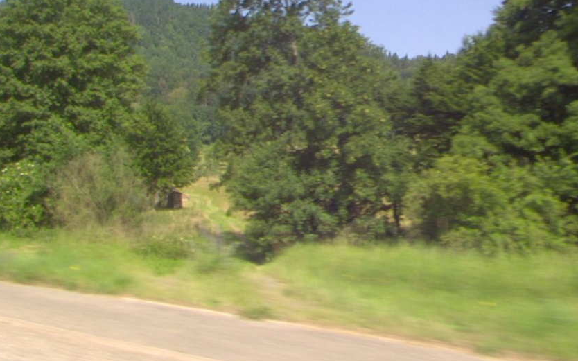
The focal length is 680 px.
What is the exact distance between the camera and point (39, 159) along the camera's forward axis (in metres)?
53.7

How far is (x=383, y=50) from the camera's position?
34436 mm

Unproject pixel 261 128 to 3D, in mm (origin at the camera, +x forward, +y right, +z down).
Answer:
(34957, -1324, -2553)

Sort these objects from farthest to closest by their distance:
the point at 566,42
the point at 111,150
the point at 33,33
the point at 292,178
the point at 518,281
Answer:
the point at 33,33 → the point at 111,150 → the point at 292,178 → the point at 566,42 → the point at 518,281

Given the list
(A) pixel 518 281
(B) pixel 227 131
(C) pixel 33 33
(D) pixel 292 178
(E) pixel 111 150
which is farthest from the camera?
(C) pixel 33 33

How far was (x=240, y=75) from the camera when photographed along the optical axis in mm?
36238

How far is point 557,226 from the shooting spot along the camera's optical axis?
24536 mm

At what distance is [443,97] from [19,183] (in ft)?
106

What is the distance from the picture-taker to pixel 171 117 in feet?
258

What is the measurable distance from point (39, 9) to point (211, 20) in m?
22.1

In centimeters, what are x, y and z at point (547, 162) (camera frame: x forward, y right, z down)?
(2567, 1007, -66)

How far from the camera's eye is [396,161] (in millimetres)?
33230

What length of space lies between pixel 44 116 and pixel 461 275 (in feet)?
160

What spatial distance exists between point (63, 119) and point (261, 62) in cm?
2057

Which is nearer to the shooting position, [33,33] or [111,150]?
[111,150]

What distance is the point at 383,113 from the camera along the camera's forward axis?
36.5 meters

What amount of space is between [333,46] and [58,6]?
29594 mm

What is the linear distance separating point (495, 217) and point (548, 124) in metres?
4.25

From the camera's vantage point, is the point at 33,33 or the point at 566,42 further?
the point at 33,33

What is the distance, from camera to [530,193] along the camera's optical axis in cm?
2558

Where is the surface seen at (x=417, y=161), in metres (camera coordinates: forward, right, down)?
(32.02, 6.17, -0.88)

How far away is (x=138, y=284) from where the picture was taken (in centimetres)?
830

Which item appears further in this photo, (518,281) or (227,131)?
(227,131)
